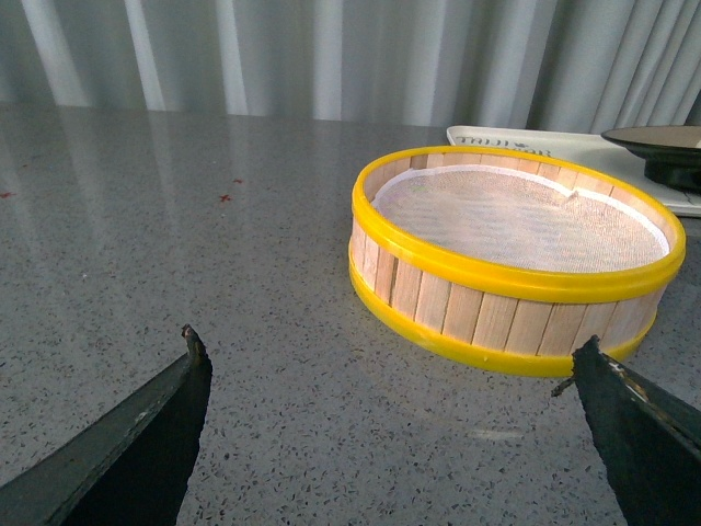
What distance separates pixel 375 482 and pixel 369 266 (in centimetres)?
13.2

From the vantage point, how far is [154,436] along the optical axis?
0.245 feet

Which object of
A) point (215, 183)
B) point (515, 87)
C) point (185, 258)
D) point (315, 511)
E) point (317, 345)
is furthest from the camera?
point (515, 87)

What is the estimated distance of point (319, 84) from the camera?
0.71 metres

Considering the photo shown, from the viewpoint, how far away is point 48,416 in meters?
0.21

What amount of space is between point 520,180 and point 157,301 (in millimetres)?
320

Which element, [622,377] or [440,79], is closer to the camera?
[622,377]

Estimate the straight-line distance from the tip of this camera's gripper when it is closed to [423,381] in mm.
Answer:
147

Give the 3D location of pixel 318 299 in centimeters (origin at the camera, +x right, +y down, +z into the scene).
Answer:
(-2.2, 2.1, 30.1)

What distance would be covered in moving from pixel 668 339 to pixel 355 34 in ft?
1.94

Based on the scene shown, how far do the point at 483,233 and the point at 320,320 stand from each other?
14.6cm

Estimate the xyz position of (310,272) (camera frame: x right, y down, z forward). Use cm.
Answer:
(-3.0, 0.2, 33.0)

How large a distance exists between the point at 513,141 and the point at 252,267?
1.732 ft

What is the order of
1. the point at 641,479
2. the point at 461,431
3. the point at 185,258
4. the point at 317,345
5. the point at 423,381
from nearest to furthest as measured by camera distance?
1. the point at 641,479
2. the point at 461,431
3. the point at 423,381
4. the point at 317,345
5. the point at 185,258

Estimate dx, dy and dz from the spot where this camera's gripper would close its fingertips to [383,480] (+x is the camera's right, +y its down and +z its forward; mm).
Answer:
(6, 69, 86)

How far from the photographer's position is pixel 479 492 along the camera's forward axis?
185 mm

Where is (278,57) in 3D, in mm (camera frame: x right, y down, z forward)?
(-115, -341, 700)

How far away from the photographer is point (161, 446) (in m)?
0.08

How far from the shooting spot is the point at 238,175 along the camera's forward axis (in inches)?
19.53

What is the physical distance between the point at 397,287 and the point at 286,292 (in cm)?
8.6

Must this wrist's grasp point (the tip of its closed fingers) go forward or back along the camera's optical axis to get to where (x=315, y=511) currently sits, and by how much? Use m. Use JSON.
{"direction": "forward", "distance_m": 0.073}

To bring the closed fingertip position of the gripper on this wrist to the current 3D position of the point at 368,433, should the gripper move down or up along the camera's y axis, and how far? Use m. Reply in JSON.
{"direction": "down", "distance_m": 0.057}

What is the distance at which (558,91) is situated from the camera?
0.70m

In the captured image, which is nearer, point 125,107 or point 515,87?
point 515,87

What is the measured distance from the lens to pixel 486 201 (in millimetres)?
389

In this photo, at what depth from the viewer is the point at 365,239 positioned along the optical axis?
277 mm

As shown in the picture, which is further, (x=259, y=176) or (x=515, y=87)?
(x=515, y=87)
